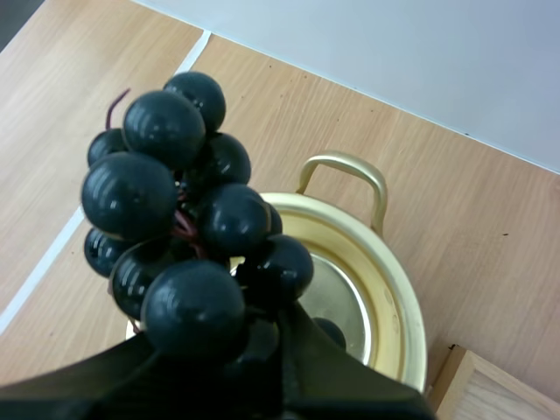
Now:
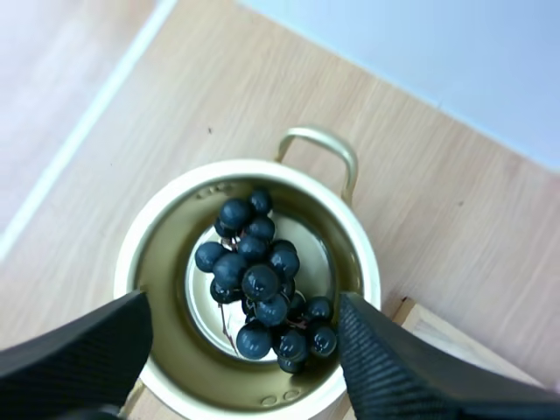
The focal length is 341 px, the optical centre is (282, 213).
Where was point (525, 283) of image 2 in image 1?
out of view
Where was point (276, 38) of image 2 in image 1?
[294, 80]
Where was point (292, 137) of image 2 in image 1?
[314, 164]
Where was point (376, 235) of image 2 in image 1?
[413, 273]
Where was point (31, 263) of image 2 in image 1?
[48, 313]
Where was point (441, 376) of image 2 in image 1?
on the gripper
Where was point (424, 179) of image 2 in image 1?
[461, 210]
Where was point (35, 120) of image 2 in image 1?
[64, 170]
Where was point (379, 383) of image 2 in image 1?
on the gripper
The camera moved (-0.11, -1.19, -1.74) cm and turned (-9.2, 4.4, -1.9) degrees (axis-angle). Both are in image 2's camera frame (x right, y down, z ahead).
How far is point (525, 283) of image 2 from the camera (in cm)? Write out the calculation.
Match in image 1: out of view, so can't triangulate
Depth by eye ≈ 26.1 cm
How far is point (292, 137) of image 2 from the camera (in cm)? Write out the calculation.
Match in image 1: (314, 164)
Lens distortion: small
Corrected for the turn = (314, 164) rotated by (9.2, -4.4, 1.9) degrees = (291, 107)
Parallax in y = 107 − 137 = -30 px
Pixels from centre = 107 − 213 = -106 px
Depth = (focal length × move down − pixels from centre × move ahead) / parallax = (341 × (-1.19) − (-106) × (-1.74)) / (-30) = (-405.79 − 184.44) / (-30) = -590.23 / (-30) = 19.7 cm
